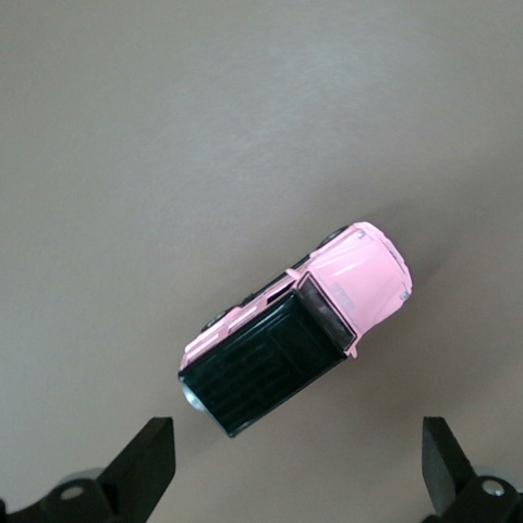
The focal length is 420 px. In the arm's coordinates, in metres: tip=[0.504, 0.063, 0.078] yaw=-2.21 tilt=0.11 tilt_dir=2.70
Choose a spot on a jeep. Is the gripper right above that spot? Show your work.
Jeep: at (301, 339)
Spot straight below the gripper: (302, 378)
Offset right in the image ≈ 0.000 m
Offset up in the image ≈ 0.020 m
Image right, in the arm's axes = (cos(yaw), sin(yaw)) = (cos(-2.21), sin(-2.21)) = (-0.597, -0.803)
Image up, in the arm's axes = (-sin(yaw), cos(yaw)) = (0.803, -0.597)
Move = offset right · image right + offset up · image up = 0.000 · (-0.597, -0.803) + 0.020 · (0.803, -0.597) = (0.016, -0.012) m
New position = tip + move = (0.504, 0.063) + (0.016, -0.012) = (0.520, 0.051) m
Length of the move = √(0.016² + (-0.012)²) = 0.02000 m
Lined up (within 0.02 m)? 0.02000 ≥ 0.02, so no
